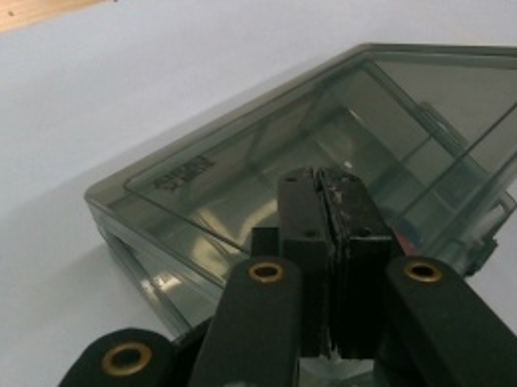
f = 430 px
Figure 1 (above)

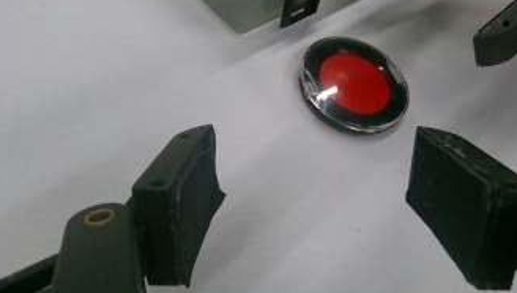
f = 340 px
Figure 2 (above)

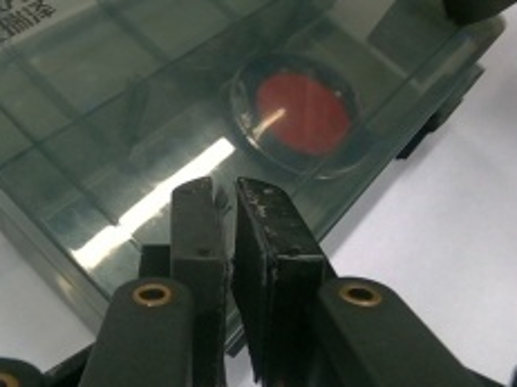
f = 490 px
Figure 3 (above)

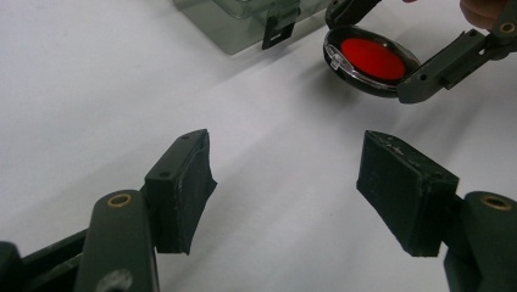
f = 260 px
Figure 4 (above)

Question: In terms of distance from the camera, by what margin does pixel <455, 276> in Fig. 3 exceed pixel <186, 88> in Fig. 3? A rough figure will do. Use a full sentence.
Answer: The offset in depth of pixel <455, 276> in Fig. 3 relative to pixel <186, 88> in Fig. 3 is 3 cm.

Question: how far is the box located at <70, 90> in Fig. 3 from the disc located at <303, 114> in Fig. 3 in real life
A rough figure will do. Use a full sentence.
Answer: In the real scene, the disc located at <303, 114> in Fig. 3 and the box located at <70, 90> in Fig. 3 are separated by 9 cm, point to point.

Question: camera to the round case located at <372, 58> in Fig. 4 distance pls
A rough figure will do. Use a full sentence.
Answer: The round case located at <372, 58> in Fig. 4 lies at roughly 16 cm from the camera.

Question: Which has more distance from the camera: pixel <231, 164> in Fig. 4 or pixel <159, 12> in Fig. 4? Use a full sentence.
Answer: In terms of distance to the camera, between pixel <159, 12> in Fig. 4 and pixel <231, 164> in Fig. 4 the larger belongs to pixel <159, 12> in Fig. 4.

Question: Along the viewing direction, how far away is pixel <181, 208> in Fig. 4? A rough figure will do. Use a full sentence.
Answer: The scene depth at pixel <181, 208> in Fig. 4 is 6 cm.

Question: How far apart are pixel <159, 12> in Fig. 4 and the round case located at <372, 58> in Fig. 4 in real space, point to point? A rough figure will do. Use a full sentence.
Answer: The actual distance between pixel <159, 12> in Fig. 4 and the round case located at <372, 58> in Fig. 4 is close to 15 cm.

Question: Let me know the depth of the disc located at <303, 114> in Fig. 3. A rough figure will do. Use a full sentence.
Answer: Looking through the camera, the disc located at <303, 114> in Fig. 3 is about 20 cm away.

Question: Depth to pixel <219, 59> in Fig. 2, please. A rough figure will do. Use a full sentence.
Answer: Pixel <219, 59> in Fig. 2 sits 18 cm from the camera.

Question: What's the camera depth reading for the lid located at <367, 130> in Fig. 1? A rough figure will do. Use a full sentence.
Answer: The distance from the camera to the lid located at <367, 130> in Fig. 1 comes out to 30 cm.

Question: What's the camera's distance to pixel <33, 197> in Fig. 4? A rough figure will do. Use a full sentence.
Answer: Pixel <33, 197> in Fig. 4 has a depth from the camera of 12 cm.

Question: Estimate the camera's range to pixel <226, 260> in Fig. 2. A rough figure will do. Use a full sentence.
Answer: The depth of pixel <226, 260> in Fig. 2 is 13 cm.

